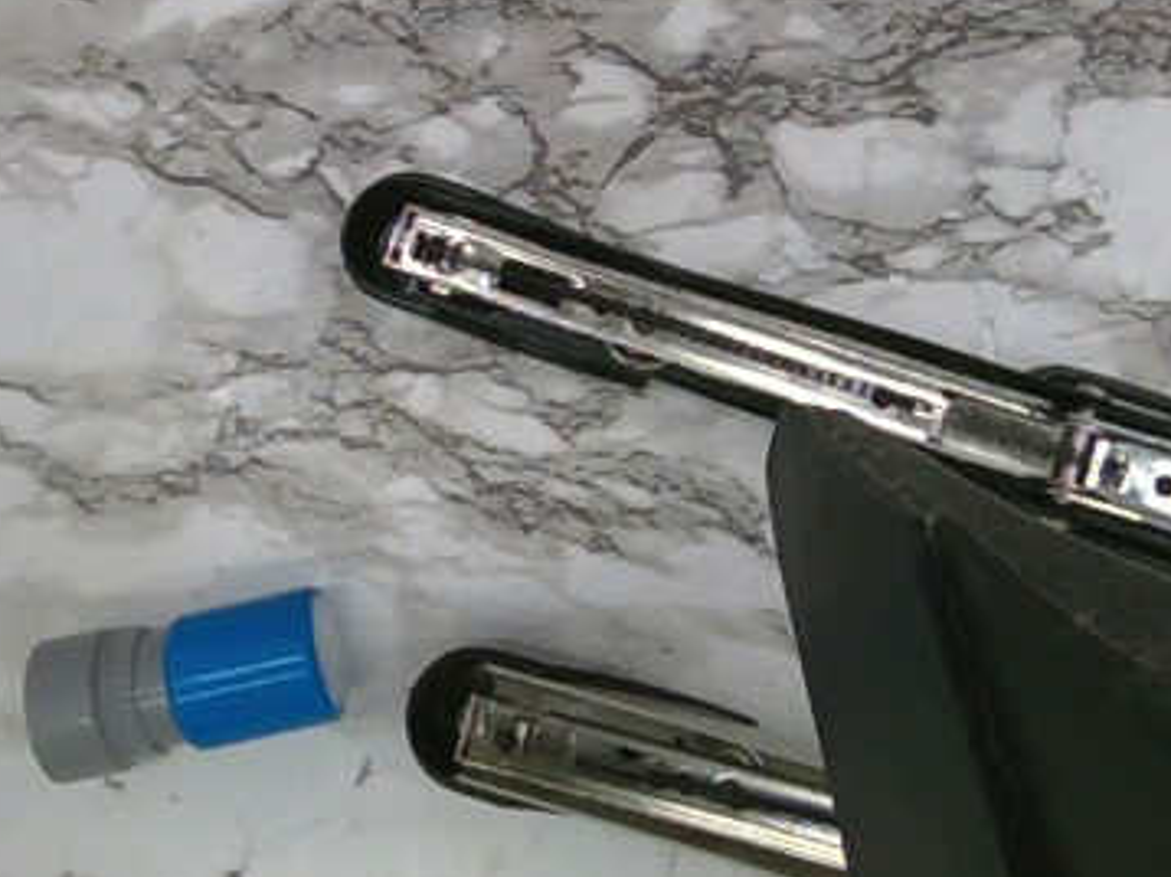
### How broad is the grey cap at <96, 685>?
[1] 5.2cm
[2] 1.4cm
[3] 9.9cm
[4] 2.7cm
4

